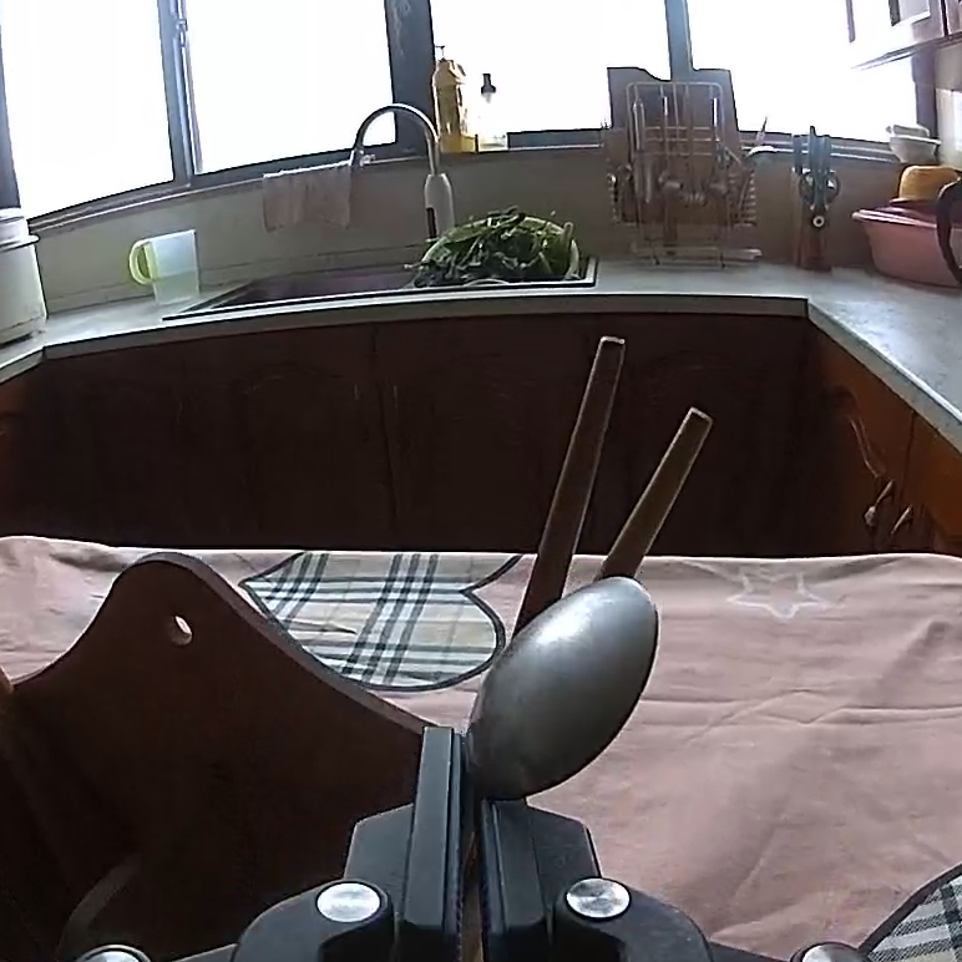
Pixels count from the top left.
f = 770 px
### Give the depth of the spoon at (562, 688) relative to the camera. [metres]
0.108 meters

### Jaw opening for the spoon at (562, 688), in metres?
0.021 meters

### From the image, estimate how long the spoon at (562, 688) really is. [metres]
0.040 meters

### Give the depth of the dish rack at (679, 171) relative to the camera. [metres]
1.349 meters

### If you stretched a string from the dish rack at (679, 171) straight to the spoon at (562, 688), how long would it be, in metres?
1.523 meters

